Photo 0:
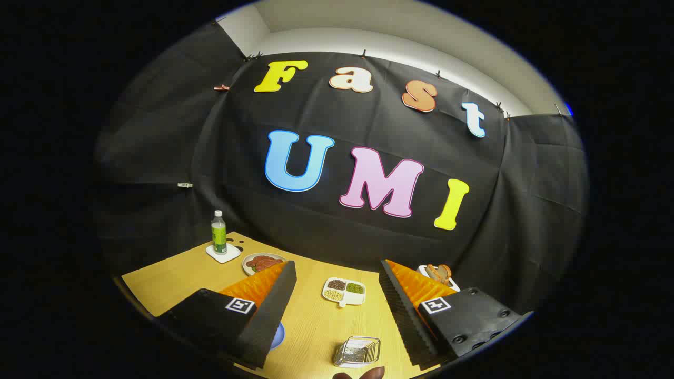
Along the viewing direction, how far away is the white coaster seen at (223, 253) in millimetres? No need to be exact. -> 597
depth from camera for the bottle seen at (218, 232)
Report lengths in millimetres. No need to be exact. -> 577
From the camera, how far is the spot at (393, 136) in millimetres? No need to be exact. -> 803
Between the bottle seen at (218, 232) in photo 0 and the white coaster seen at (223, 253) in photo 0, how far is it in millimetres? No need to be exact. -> 120
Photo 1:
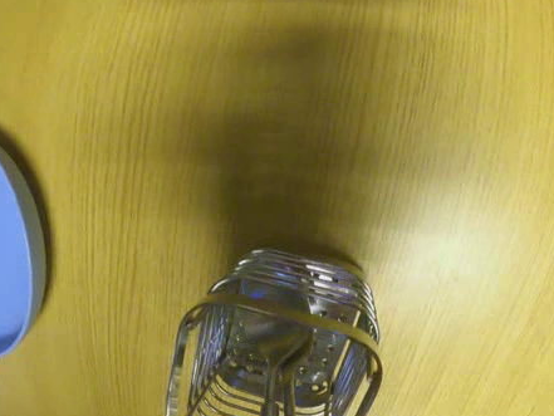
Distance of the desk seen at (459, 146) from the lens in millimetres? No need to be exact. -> 204
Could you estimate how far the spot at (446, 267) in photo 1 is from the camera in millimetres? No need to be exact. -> 212
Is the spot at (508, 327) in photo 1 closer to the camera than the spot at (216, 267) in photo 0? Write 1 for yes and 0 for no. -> 1
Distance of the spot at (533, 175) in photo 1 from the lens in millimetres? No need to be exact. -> 196
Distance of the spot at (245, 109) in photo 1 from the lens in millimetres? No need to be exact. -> 227
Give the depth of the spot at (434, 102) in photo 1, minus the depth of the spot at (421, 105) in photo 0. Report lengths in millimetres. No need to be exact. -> -571
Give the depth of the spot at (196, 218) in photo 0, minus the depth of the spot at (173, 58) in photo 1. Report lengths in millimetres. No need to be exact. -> 638
